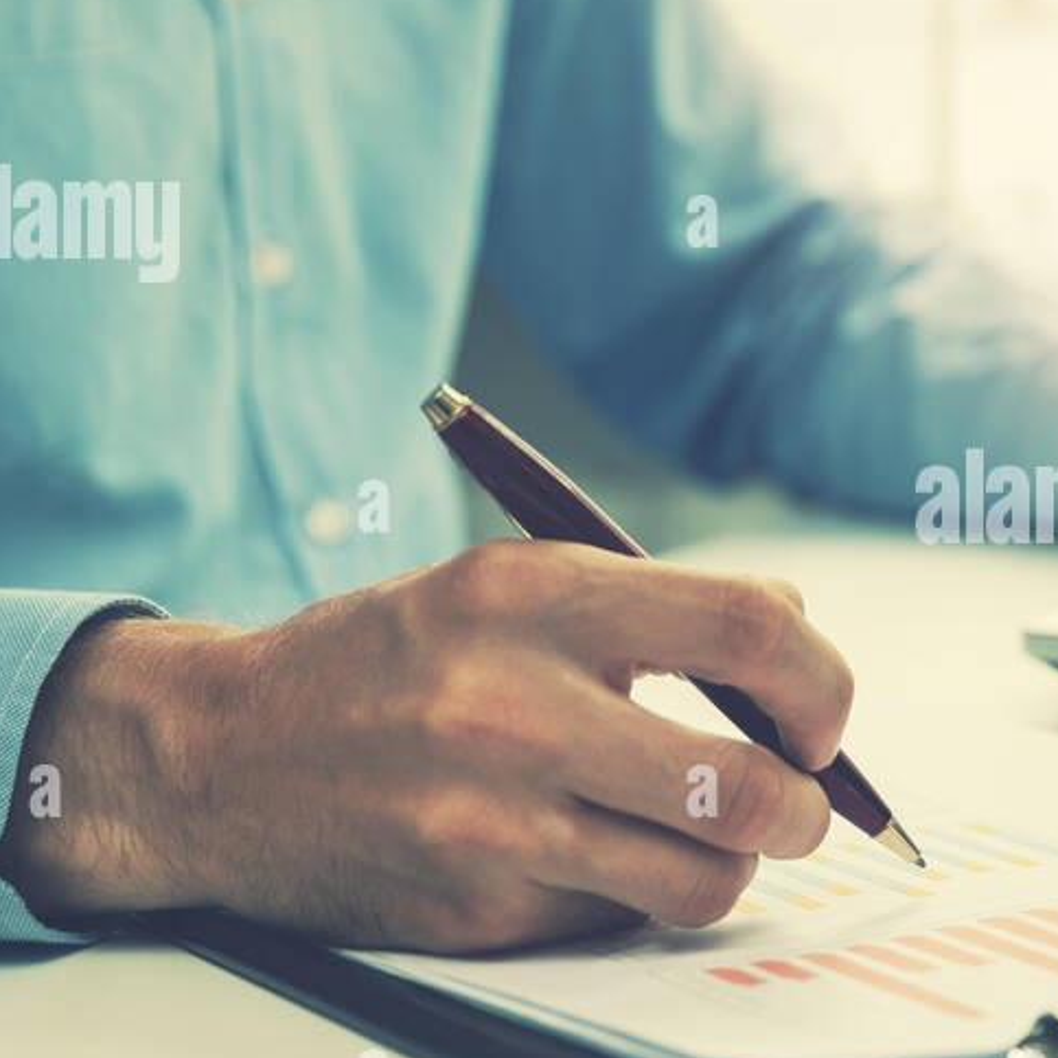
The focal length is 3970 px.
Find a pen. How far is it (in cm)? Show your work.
Pixel: (594, 529)
Edge pixels: (434, 391), (918, 864)
Size in the image = sqrt((918 - 434)**2 + (864 - 391)**2) = 677 px
Physical size ~ 11.9 cm
Depth = focal length * physical size / size in the image = 3970 * 11.9 / 677 = 69.8 cm
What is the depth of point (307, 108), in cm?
112.2
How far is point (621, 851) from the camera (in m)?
0.669
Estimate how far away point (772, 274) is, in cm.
129.2
